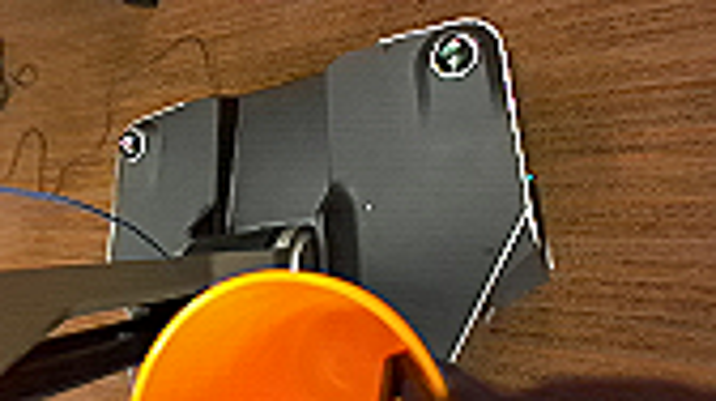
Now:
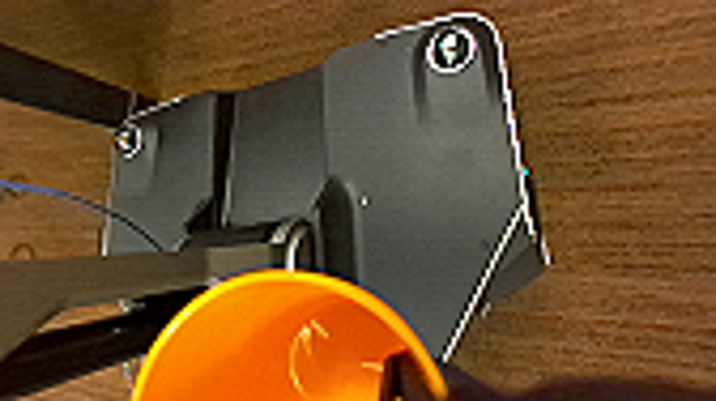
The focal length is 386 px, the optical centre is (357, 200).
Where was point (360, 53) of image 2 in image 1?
[364, 57]
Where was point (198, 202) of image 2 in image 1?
[202, 207]
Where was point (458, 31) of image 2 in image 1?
[460, 36]
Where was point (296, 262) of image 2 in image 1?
[300, 266]
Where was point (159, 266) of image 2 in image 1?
[163, 271]
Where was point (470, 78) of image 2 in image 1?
[474, 83]
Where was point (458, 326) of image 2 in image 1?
[462, 332]
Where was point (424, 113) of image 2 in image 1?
[427, 117]
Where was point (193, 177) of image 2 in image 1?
[198, 181]
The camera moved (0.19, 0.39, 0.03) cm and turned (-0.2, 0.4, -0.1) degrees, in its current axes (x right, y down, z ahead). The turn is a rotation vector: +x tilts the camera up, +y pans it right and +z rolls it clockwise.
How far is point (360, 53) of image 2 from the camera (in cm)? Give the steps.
In image 1: (364, 57)
Lens distortion: small
Without the rotation = (364, 57) rotated by (0.2, -0.4, 0.1) degrees = (362, 55)
Disparity in x = 362 − 360 = 2 px, too small to triangulate
Depth by eye ≈ 50.7 cm
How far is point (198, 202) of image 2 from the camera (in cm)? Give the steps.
In image 1: (202, 207)
Lens distortion: small
Without the rotation = (202, 207) rotated by (0.2, -0.4, 0.1) degrees = (199, 205)
Disparity in y = 205 − 202 = 3 px, too small to triangulate
Depth by eye ≈ 57.7 cm
